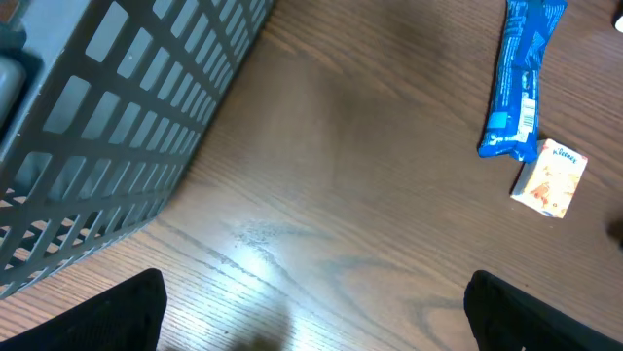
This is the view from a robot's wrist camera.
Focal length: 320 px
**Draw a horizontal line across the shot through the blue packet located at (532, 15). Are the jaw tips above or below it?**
Below

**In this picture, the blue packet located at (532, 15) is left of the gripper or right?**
Right

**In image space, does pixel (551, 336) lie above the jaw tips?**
No

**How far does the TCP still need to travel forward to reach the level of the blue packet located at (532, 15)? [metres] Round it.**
0.33 m

